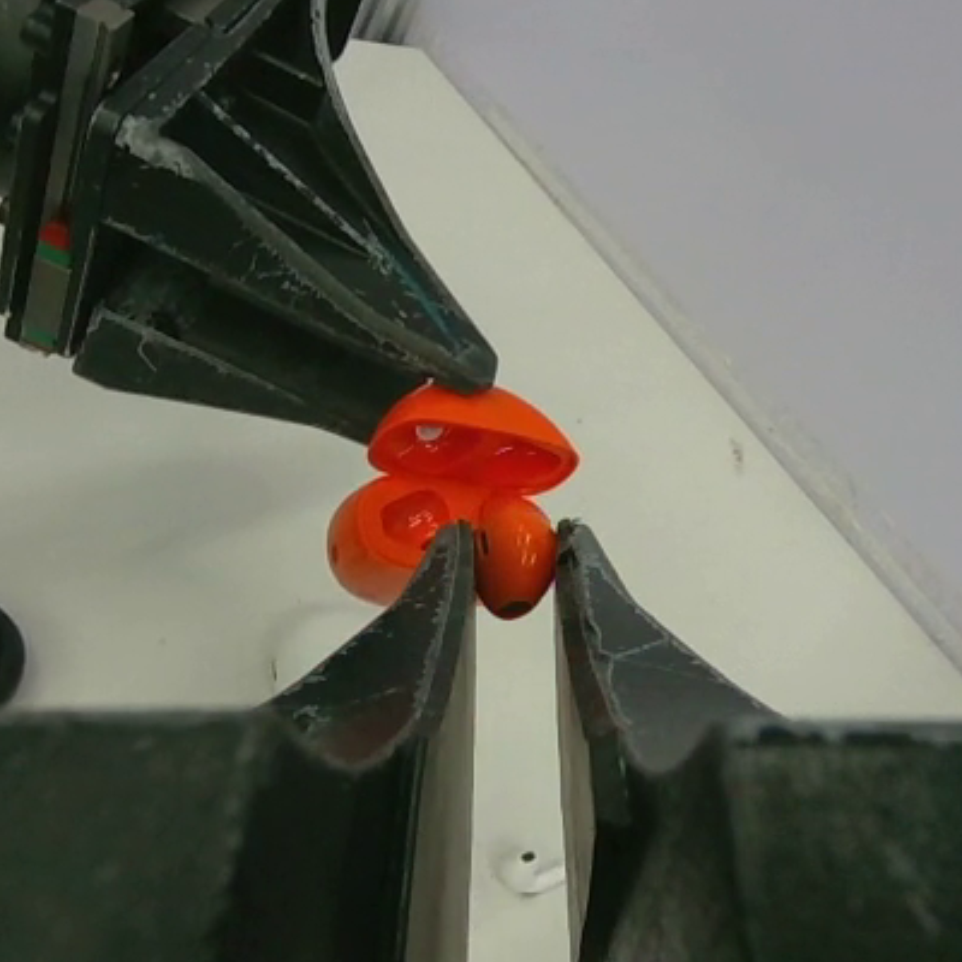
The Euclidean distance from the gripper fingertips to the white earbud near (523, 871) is 9.8 inches.
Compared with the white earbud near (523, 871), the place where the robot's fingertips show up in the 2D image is higher.
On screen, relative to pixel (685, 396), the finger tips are lower.
